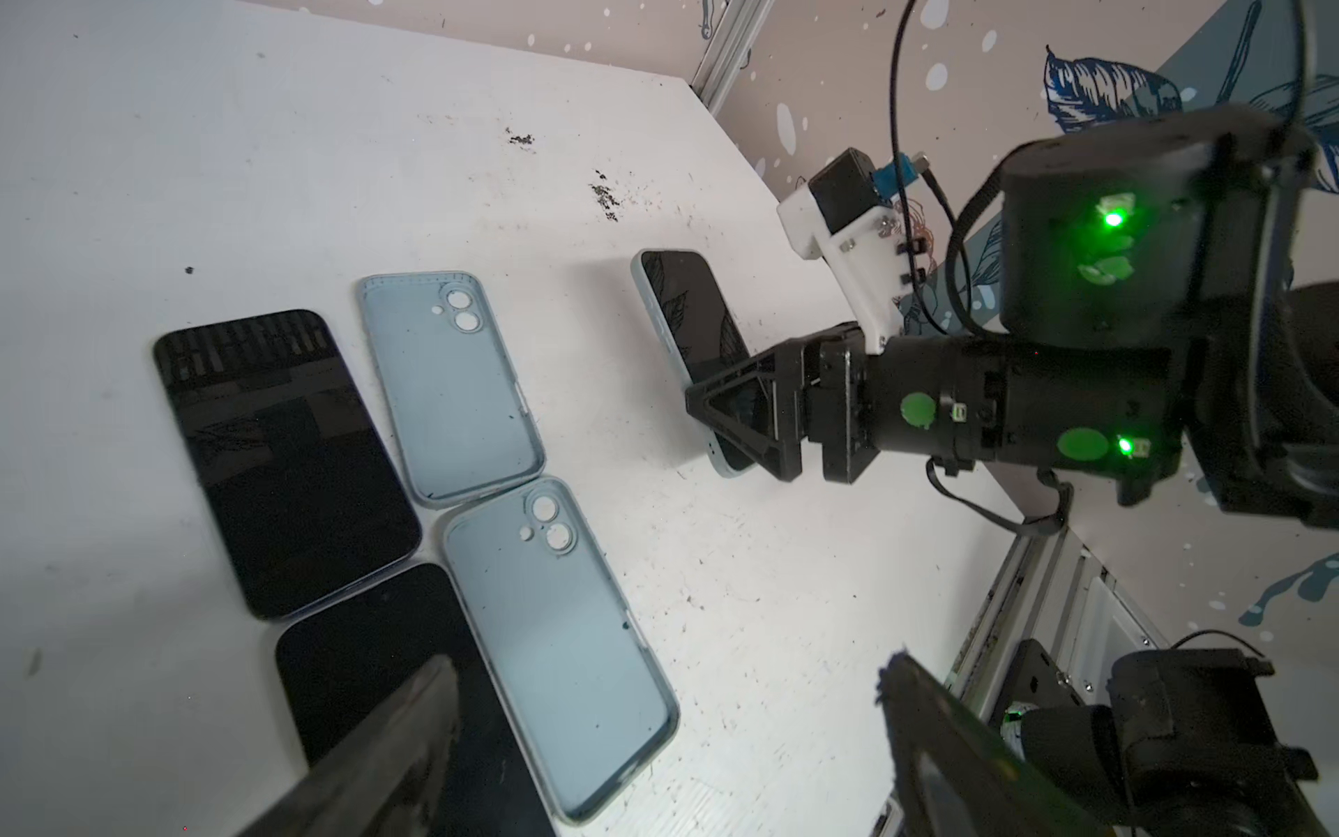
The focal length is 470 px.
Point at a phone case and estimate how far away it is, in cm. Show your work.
Position in the image: (467, 431)
Edges: (387, 397), (510, 363)
Apparent span = √((510 - 387)² + (397 - 363)²) = 128 px
Physical span ≈ 7.5 cm
Distance from the camera = focal length × physical span / apparent span = 470 × 7.5 / 128 = 27.5 cm
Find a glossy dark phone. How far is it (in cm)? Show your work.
Position in the image: (314, 513)
Edges: (239, 319), (342, 587)
Apparent span = √((342 - 239)² + (587 - 319)²) = 287 px
Physical span ≈ 14.6 cm
Distance from the camera = focal length × physical span / apparent span = 470 × 14.6 / 287 = 23.9 cm
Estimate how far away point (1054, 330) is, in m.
0.170
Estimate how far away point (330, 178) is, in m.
0.328
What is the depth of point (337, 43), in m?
0.399
